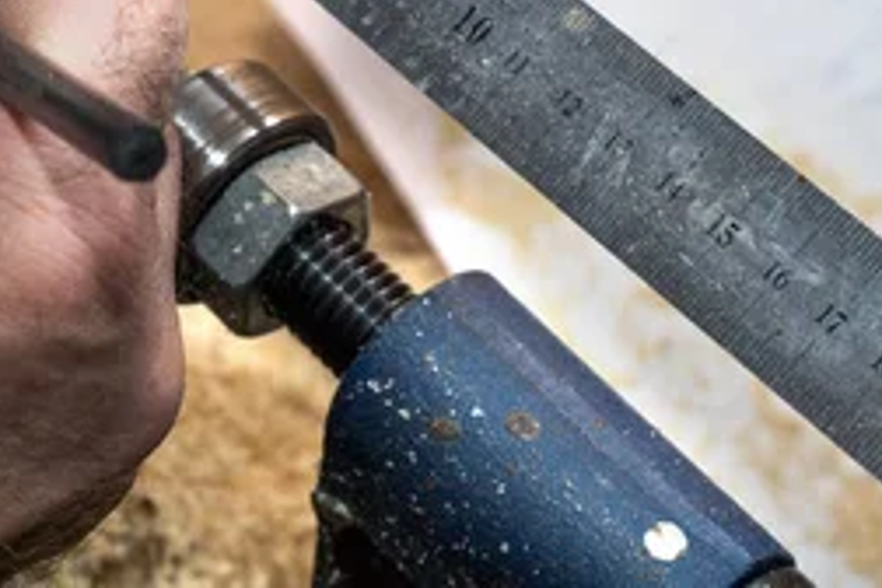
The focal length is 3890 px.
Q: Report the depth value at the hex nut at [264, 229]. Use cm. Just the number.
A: 63.3
